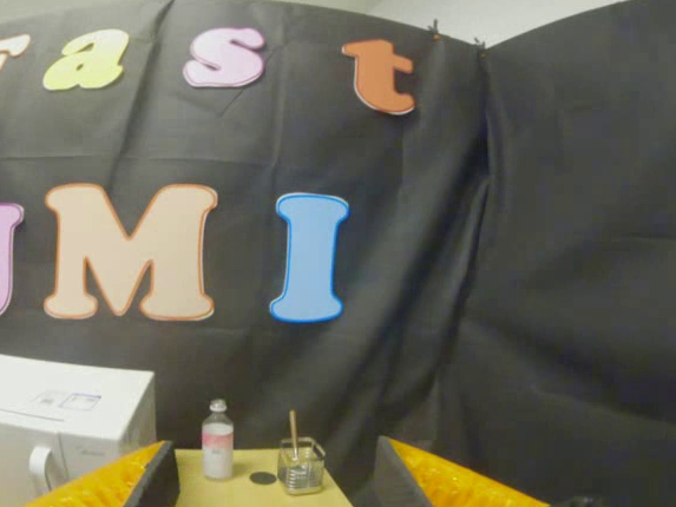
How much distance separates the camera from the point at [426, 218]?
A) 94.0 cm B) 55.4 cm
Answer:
A) 94.0 cm
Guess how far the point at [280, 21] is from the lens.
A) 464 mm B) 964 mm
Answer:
B) 964 mm
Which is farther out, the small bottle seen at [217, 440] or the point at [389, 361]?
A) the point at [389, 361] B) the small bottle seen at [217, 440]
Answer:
A) the point at [389, 361]
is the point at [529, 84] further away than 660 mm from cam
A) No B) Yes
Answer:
B) Yes
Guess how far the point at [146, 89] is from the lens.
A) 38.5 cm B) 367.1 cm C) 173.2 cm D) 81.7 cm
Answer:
D) 81.7 cm
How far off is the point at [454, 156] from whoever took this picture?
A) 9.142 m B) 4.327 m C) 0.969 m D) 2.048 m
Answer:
C) 0.969 m
